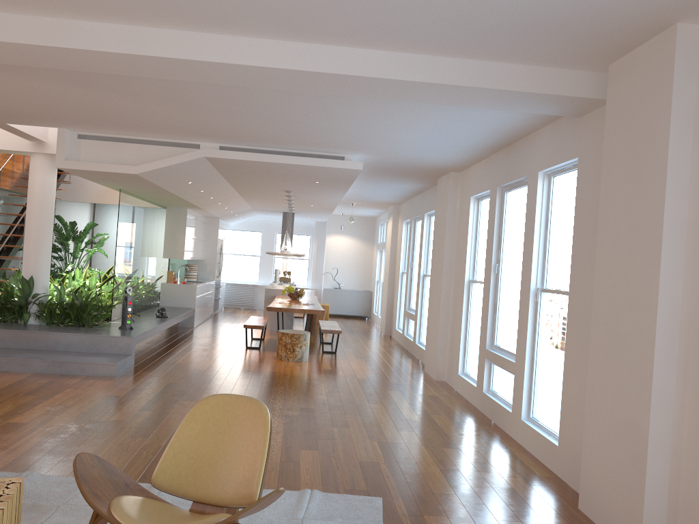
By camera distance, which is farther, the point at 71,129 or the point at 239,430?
the point at 71,129

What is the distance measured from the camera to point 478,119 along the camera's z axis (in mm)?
5019

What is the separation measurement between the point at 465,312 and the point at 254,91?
385 cm

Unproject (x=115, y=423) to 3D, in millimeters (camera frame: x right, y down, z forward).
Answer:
(-1913, 1317, 4938)

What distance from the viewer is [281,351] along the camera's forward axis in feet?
28.0

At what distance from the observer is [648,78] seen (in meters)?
3.36

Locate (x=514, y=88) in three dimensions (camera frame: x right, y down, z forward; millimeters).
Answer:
(1065, -1123, 3912)

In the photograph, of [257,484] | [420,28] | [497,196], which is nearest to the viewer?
[257,484]

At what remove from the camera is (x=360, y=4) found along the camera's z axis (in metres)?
3.17

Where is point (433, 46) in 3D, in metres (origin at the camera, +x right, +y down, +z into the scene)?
(0.52, -1.32, 3.71)

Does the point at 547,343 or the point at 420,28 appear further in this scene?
the point at 547,343

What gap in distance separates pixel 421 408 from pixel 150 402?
2.67 metres

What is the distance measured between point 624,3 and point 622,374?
1961mm

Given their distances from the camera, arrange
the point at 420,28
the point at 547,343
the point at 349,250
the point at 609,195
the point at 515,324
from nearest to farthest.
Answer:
1. the point at 420,28
2. the point at 609,195
3. the point at 547,343
4. the point at 515,324
5. the point at 349,250

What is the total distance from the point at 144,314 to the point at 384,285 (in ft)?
17.1

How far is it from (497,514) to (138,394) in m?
3.81

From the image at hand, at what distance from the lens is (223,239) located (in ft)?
49.4

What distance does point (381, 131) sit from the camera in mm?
5731

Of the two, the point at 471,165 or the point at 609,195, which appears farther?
the point at 471,165

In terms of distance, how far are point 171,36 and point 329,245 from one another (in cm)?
1266

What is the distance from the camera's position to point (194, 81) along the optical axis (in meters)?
4.22

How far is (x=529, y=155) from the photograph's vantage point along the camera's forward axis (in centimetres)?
542

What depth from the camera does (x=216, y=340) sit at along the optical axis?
33.2 ft
